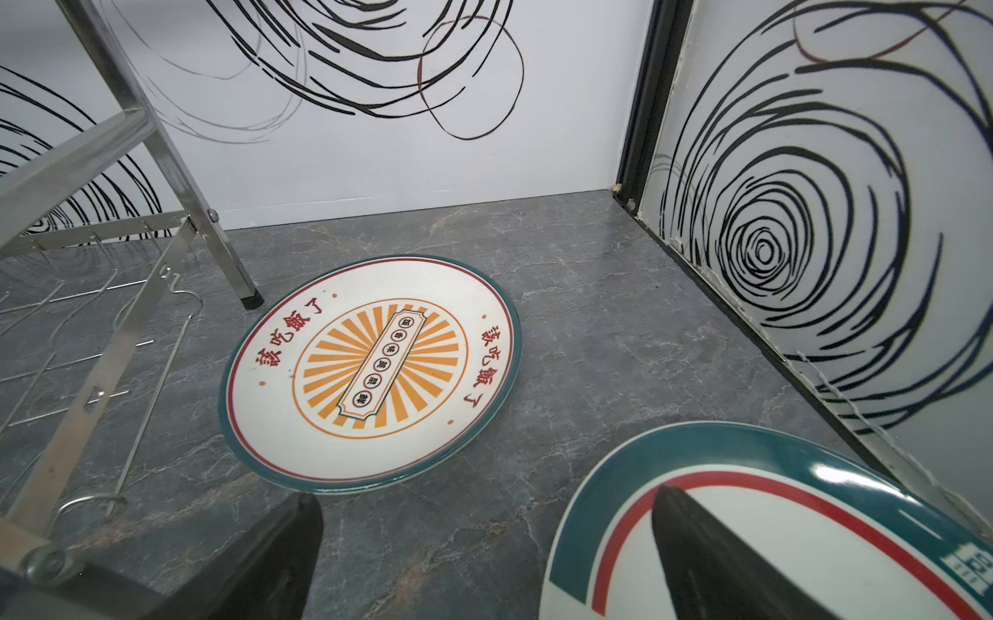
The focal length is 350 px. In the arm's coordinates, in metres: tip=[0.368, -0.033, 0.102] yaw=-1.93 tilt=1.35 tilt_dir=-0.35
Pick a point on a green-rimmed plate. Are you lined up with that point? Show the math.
Green-rimmed plate: pixel (370, 375)
Where the gripper would land if lowered straight down: (492, 603)
Offset right in the image ≈ -0.082 m
Offset up in the image ≈ 0.120 m
Image right, in the arm's axes = (cos(yaw), sin(yaw)) = (cos(-1.93), sin(-1.93)) = (-0.352, -0.936)
Image up, in the arm's axes = (-sin(yaw), cos(yaw)) = (0.936, -0.352)
Move = offset right · image right + offset up · image up = -0.082 · (-0.352, -0.936) + 0.120 · (0.936, -0.352) = (0.141, 0.035) m
New position = tip + move = (0.368, -0.033) + (0.141, 0.035) = (0.509, 0.002) m
Length of the move = √(0.141² + 0.035²) = 0.145 m
Lined up (within 0.02 m)? 0.145 ≥ 0.02, so no
